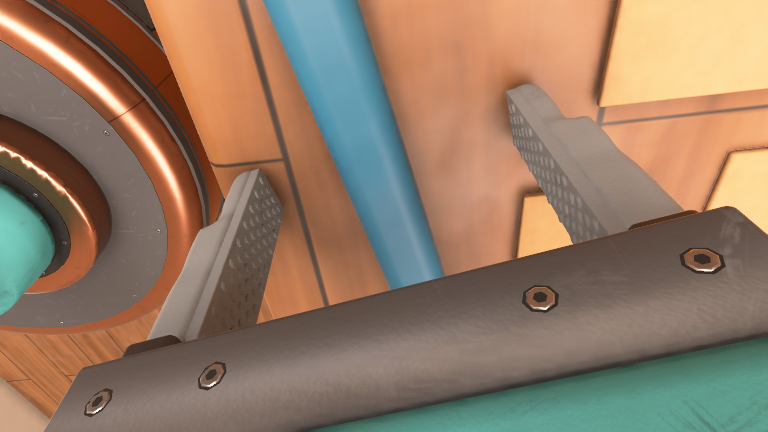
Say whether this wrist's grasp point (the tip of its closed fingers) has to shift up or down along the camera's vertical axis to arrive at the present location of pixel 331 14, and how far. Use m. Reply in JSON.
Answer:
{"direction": "up", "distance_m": 0.029}

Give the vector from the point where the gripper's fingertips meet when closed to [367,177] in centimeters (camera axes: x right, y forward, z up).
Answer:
(-0.6, -1.4, -0.9)

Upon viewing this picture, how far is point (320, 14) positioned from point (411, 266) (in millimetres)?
92

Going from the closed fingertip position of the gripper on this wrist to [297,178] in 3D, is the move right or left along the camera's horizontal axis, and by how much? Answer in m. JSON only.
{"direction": "left", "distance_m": 0.032}

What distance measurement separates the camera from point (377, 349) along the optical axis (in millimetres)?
60

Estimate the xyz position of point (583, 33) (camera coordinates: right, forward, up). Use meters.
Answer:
(0.061, 0.130, 0.055)

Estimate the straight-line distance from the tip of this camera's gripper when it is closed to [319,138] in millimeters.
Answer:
24

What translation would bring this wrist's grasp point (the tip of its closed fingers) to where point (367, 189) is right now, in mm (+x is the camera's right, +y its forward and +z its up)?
(-6, -11, -13)

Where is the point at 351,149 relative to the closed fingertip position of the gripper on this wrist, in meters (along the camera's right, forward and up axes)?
(-0.011, -0.021, -0.001)

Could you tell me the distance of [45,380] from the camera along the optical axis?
154.9 cm

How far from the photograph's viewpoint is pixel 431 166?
6.15 inches

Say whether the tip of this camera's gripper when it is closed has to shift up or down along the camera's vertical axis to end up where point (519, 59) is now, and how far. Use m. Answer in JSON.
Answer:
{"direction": "up", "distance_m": 0.027}

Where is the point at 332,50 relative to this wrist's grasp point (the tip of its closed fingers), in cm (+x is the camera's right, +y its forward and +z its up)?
(-1.4, -3.9, 2.2)

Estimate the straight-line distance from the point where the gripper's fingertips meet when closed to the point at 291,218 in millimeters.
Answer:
47

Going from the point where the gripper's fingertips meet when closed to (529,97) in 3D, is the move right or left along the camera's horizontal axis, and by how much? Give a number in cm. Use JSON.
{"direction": "right", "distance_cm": 4.3}

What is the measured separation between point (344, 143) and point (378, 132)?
0.036 feet

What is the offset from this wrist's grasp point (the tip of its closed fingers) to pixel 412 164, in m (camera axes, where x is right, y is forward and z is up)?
(0.010, 0.004, -0.003)

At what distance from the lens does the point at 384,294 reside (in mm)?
68

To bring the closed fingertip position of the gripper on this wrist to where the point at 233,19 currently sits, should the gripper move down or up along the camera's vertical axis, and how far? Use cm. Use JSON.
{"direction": "up", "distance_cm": 3.5}
